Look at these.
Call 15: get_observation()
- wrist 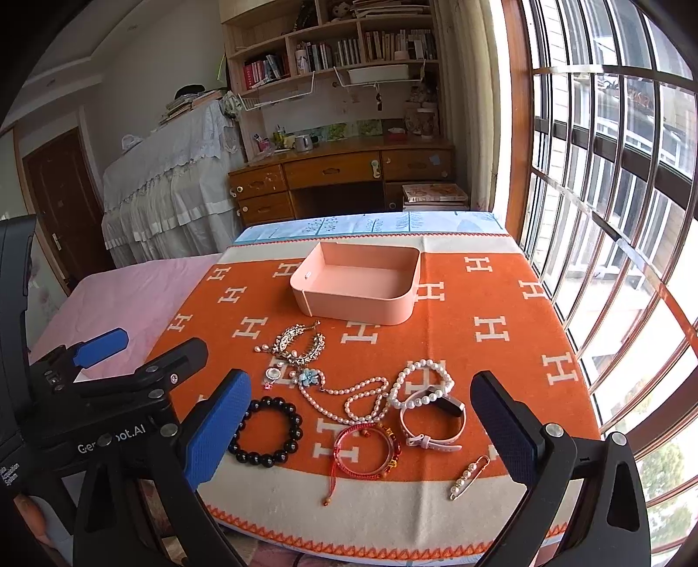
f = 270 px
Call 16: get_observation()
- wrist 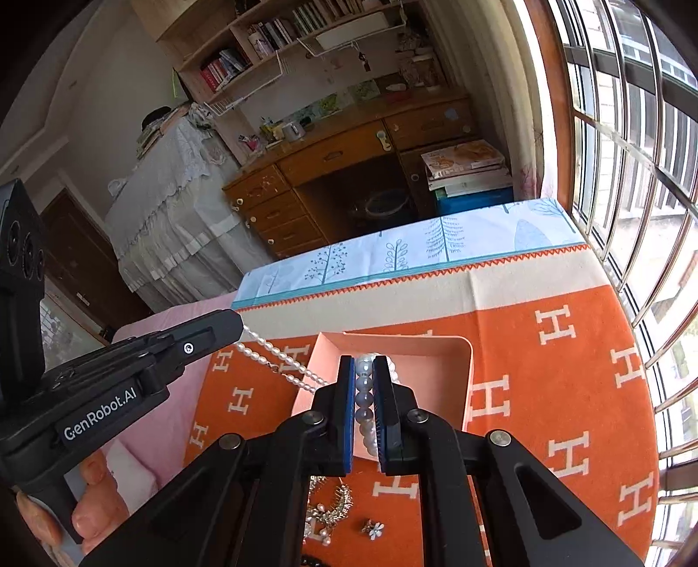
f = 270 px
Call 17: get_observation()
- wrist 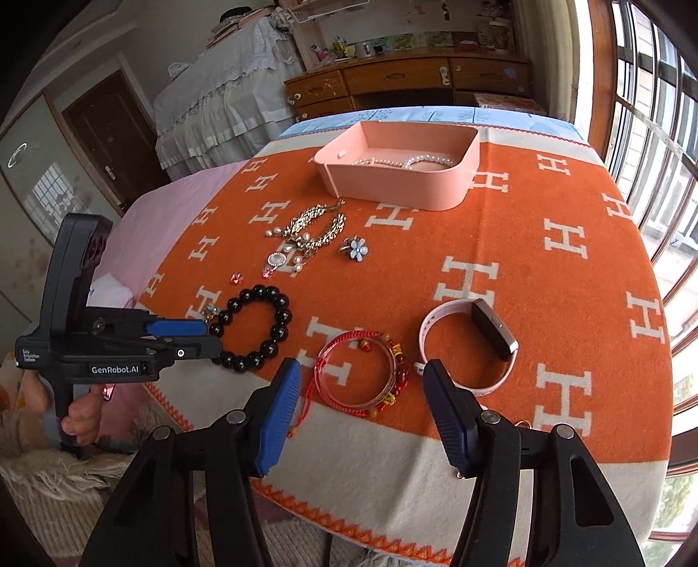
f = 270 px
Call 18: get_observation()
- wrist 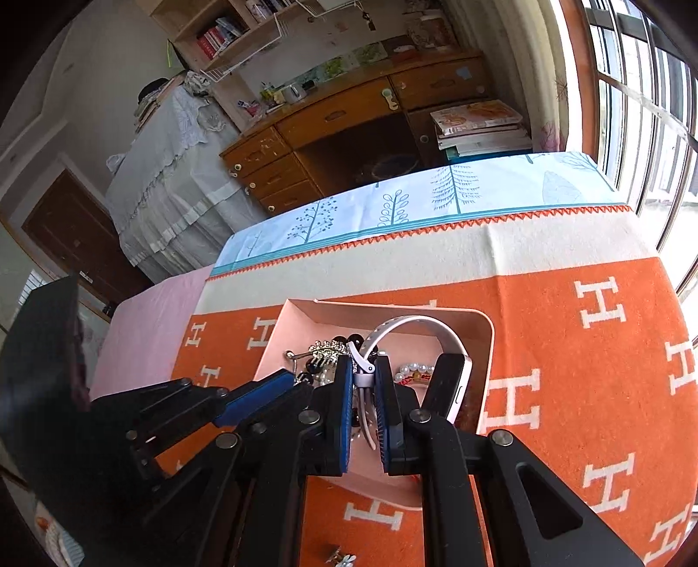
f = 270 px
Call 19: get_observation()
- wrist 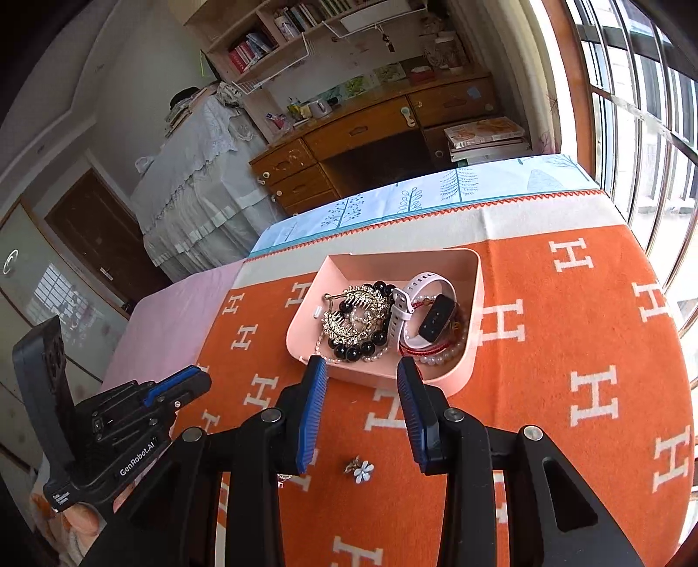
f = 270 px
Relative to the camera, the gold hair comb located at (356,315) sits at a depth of 29.0 cm.
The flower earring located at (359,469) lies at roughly 18.6 cm from the camera.
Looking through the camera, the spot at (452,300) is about 22.8 cm away.
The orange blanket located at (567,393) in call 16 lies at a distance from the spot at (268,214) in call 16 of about 136.3 cm.
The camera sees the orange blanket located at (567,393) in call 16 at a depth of 20.1 cm.
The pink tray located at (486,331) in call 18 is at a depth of 15.8 cm.
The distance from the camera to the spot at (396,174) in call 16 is 125.6 cm.
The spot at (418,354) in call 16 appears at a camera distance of 29.9 cm.
